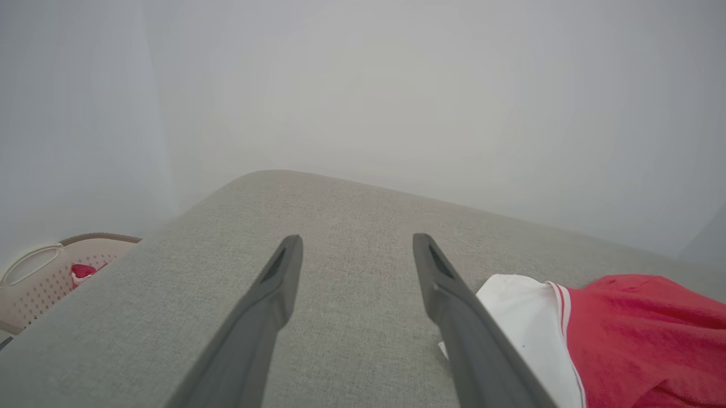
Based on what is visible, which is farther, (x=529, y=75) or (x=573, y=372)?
(x=529, y=75)

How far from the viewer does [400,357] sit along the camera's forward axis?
8.45 inches

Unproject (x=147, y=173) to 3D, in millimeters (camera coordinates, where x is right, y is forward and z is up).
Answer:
(-558, 715, 61)

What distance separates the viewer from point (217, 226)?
32.9 cm

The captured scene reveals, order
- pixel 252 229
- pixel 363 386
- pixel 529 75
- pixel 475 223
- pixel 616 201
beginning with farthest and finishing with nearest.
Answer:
pixel 616 201
pixel 529 75
pixel 475 223
pixel 252 229
pixel 363 386

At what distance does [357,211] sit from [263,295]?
0.31m

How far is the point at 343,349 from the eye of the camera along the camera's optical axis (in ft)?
0.71

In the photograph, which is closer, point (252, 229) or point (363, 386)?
point (363, 386)

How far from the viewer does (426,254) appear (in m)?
0.09

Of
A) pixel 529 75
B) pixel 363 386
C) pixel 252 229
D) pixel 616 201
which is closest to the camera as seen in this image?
pixel 363 386

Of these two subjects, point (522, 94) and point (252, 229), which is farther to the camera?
point (522, 94)

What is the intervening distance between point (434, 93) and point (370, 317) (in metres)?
0.46

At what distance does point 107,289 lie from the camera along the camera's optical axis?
23.9 centimetres

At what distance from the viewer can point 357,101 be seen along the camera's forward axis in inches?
22.81

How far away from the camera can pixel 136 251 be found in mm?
282

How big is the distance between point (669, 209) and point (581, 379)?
0.67m

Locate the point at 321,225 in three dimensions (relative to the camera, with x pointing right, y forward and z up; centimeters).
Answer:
(-5.0, 34.7, -3.6)

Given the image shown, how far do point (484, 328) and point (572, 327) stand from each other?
0.24 m

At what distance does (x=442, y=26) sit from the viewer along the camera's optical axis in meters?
0.49

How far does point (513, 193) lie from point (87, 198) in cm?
93.0

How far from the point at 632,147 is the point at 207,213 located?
781 mm

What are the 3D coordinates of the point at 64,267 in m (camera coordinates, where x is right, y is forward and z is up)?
(-0.596, 0.529, -0.142)

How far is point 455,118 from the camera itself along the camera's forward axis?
564mm
